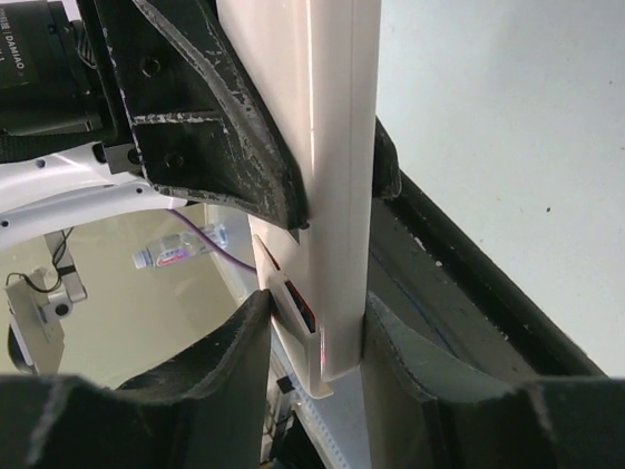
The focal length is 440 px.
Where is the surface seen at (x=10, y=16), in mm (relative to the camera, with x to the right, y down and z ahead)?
(-129, -94, 189)

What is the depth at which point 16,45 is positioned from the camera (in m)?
0.188

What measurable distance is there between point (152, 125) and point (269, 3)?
7.6cm

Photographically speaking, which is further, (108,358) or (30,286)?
(108,358)

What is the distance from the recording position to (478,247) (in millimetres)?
331

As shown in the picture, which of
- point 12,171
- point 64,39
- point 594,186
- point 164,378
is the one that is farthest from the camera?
point 12,171

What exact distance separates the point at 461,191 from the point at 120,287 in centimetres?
111.4

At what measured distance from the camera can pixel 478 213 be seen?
31.6cm

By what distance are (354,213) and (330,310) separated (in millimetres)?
27

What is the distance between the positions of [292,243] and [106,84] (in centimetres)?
9.8

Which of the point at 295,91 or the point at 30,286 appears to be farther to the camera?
the point at 30,286

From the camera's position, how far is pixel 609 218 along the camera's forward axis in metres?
0.235

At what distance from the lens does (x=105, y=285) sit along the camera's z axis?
119.1 centimetres

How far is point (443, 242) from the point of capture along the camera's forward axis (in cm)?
36.5

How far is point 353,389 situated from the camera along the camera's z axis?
590 mm

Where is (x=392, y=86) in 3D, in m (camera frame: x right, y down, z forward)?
(0.066, -0.121, 0.356)

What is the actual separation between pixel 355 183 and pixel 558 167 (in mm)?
213

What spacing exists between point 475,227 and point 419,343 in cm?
25.2

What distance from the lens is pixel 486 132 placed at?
0.290 m

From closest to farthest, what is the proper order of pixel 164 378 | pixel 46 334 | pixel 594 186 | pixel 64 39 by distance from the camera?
1. pixel 164 378
2. pixel 64 39
3. pixel 594 186
4. pixel 46 334

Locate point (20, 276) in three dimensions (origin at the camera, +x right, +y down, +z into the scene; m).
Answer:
(-0.565, 0.082, 0.841)

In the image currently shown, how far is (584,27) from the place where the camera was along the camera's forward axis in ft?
0.721

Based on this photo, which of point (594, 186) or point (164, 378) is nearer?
point (164, 378)
